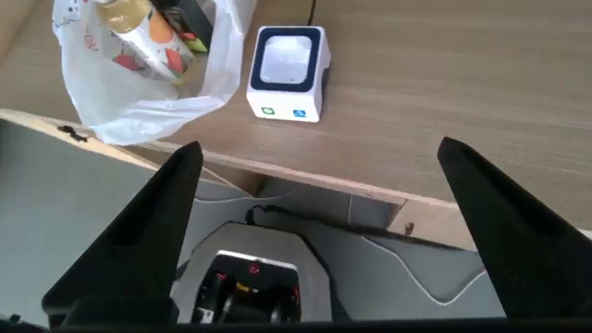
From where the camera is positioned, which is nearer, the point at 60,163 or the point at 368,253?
the point at 368,253

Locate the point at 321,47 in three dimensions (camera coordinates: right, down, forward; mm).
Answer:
(35, -154, 393)

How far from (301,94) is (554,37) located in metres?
0.34

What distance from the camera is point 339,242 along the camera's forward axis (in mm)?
1110

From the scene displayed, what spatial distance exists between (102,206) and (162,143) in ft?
3.49

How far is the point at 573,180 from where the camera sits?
1.106 feet

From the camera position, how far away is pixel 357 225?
1.04m

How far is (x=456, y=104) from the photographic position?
0.39 meters

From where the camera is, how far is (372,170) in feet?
1.27

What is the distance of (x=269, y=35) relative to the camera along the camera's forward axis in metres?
0.41

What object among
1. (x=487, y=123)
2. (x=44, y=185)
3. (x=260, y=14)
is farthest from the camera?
(x=44, y=185)

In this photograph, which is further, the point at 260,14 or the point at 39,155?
the point at 39,155

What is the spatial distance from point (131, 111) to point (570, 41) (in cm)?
56.9

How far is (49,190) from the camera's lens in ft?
4.51

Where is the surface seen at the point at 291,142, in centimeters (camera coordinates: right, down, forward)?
(-0.4, -3.1, 41.9)

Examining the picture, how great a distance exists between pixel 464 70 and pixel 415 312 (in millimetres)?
896

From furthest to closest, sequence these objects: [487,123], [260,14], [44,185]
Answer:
[44,185], [260,14], [487,123]

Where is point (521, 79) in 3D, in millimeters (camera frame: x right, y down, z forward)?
(289, -110, 382)

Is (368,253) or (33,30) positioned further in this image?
(368,253)

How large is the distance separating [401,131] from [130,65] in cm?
41.5

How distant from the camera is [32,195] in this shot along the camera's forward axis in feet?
4.53

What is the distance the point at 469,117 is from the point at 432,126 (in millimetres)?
46

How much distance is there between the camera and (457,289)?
1009 mm
